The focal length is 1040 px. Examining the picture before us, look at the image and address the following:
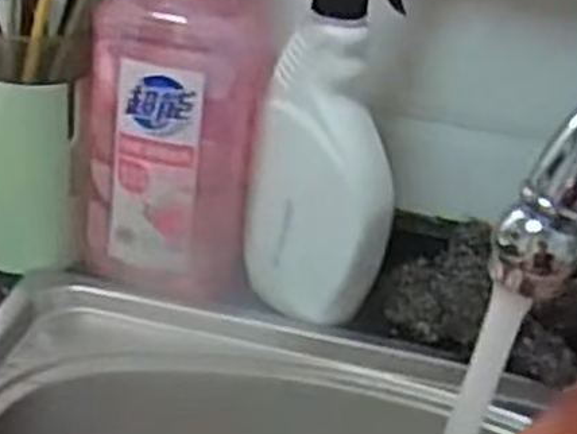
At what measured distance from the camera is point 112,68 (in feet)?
1.87

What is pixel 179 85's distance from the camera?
1.832ft

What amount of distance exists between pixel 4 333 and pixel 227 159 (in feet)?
0.51

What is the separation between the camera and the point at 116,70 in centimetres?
56.9

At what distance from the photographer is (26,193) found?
61.1 centimetres

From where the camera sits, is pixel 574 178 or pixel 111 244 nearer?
pixel 574 178

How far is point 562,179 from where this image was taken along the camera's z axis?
33.7cm

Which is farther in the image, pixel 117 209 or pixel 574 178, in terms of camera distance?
pixel 117 209

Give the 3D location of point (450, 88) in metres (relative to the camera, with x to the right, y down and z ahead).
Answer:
(0.096, -0.076, 0.612)

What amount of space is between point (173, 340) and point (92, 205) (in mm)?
93

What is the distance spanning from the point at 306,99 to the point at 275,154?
0.04 metres

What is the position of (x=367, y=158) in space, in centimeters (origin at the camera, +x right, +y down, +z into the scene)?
(4.3, -3.2, 56.5)

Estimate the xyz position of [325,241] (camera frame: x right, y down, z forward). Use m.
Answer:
(0.021, 0.014, 0.586)

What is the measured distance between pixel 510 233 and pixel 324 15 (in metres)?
0.24

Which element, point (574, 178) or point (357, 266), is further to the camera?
point (357, 266)

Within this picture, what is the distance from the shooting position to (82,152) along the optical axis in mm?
599

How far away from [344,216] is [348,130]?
1.95 inches

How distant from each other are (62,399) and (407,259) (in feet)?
0.71

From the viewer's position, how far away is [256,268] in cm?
61.6

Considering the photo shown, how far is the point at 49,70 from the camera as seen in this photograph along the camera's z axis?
57.8 centimetres

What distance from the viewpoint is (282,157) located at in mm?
583
